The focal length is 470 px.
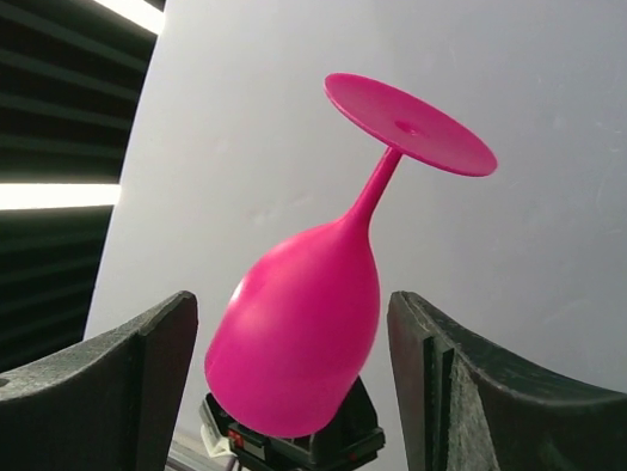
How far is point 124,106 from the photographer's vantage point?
2084mm

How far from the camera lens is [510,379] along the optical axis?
0.248ft

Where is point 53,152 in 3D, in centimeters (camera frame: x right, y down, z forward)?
(-99.8, -31.8, 180.3)

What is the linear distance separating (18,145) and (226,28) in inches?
54.23

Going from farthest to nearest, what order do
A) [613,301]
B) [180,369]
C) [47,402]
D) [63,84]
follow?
[63,84] → [613,301] → [180,369] → [47,402]

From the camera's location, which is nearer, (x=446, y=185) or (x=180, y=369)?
(x=180, y=369)

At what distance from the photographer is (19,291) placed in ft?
6.375

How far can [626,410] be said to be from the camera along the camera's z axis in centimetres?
4.3

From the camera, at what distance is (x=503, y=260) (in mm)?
560

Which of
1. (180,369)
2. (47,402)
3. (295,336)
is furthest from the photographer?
(295,336)

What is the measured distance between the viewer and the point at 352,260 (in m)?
0.208

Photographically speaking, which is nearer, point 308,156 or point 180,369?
point 180,369

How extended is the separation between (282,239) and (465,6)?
0.356 metres

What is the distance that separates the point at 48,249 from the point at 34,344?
0.470 m

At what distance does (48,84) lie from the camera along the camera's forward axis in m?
1.684

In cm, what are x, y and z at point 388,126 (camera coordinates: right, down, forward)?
(2.7, -3.9, 16.9)

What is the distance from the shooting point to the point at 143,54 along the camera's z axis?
2100 mm

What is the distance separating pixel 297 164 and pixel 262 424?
0.430 meters

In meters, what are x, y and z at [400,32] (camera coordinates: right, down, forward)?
(0.103, -0.240, 0.559)

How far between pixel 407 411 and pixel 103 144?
2172 millimetres

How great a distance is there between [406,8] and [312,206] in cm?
26.1

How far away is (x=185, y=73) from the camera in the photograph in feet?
2.092

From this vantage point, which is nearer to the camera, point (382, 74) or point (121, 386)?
point (121, 386)
